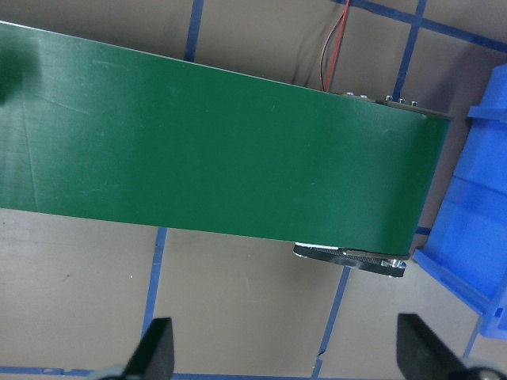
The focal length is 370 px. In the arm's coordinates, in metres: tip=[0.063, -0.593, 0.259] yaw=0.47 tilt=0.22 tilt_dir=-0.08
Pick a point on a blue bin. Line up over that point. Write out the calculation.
Blue bin: pixel (463, 253)
Going straight down, the gripper lands at: (229, 207)
Gap right in the picture ≈ 0.269 m
Gap up in the picture ≈ -0.078 m
Picture right, in the arm's axes = (cos(yaw), sin(yaw)) = (cos(0.47), sin(0.47)) = (0.892, 0.453)
Picture up, in the arm's axes = (-sin(yaw), cos(yaw)) = (-0.453, 0.892)
Move = gap right * picture right + gap up * picture up = 0.269 * (0.892, 0.453) + (-0.078) * (-0.453, 0.892) = (0.275, 0.052) m
Target = tip + move = (0.063, -0.593) + (0.275, 0.052) = (0.338, -0.541) m
Distance to move = sqrt(0.275^2 + 0.052^2) = 0.280 m
Lined up before moving (within 0.02 m)? 0.280 >= 0.02, so no
